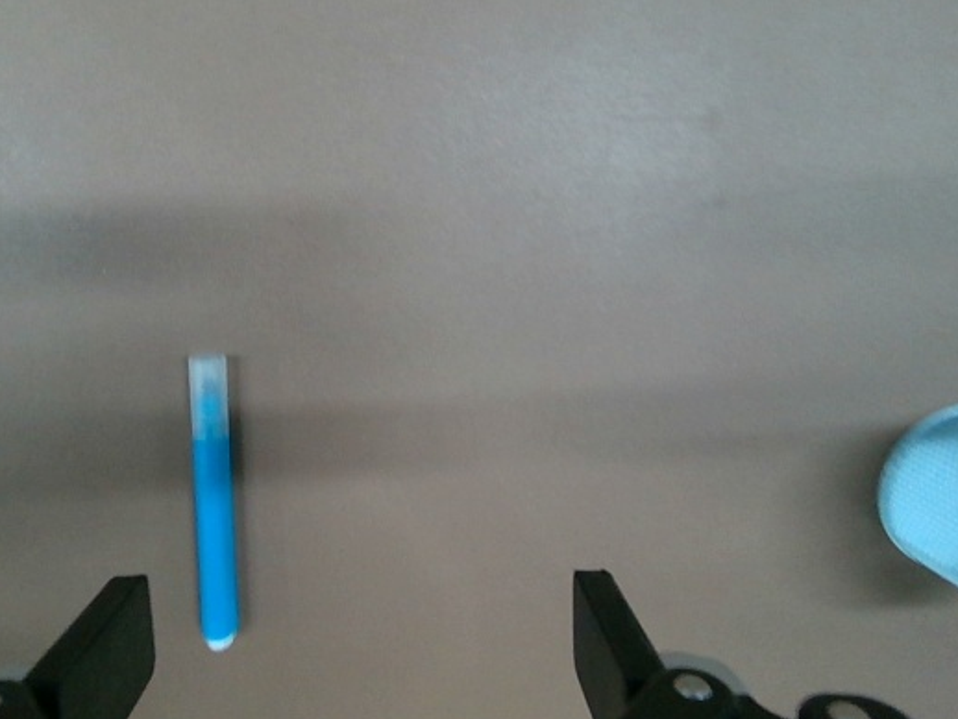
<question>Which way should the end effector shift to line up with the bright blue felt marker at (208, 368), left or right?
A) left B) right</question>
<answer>A)</answer>
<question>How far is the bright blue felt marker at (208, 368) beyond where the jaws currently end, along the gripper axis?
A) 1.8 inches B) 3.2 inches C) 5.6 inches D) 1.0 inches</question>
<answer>C)</answer>
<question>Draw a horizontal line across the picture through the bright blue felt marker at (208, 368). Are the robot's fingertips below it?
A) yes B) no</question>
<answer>A)</answer>
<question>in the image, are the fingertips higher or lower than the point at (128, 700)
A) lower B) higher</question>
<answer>B)</answer>
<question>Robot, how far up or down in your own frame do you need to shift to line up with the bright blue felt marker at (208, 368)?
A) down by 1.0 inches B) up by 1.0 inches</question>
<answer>B)</answer>
